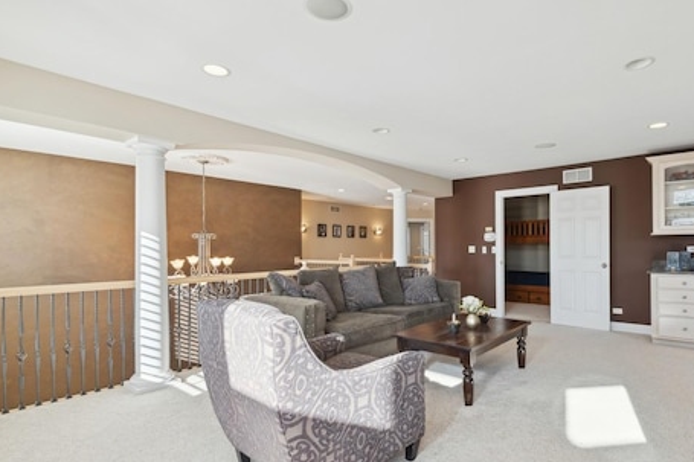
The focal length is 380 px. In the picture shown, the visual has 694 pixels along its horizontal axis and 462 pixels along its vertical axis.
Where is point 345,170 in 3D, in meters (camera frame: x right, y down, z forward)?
(0.03, -0.83, 5.35)

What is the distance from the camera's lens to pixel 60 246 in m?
5.61

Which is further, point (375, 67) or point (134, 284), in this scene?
point (134, 284)

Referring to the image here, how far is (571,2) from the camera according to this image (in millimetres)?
1819

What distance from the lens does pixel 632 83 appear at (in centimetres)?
264

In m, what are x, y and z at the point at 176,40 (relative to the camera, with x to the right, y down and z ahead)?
(-0.97, -1.11, 2.47)

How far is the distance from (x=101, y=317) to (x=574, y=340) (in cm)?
642

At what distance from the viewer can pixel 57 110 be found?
3.04 meters

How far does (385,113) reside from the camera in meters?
3.54

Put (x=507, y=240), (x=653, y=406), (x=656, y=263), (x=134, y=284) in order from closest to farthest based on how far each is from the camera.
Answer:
(x=653, y=406) < (x=134, y=284) < (x=656, y=263) < (x=507, y=240)

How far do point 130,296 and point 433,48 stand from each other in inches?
221

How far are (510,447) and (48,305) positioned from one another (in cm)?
598

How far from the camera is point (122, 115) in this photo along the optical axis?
334cm

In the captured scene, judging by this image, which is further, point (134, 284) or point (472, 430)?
point (134, 284)

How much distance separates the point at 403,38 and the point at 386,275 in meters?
3.13

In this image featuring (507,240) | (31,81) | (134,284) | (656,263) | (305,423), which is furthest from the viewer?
(507,240)

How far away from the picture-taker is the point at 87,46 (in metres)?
2.61

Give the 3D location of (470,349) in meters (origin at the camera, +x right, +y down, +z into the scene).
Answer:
(0.93, 0.89, 2.69)

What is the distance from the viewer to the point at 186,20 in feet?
7.39

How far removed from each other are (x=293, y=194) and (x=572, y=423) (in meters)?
6.86

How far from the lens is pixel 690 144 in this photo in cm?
413

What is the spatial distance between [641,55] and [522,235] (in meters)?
5.92

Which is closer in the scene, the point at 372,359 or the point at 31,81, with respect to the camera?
the point at 372,359
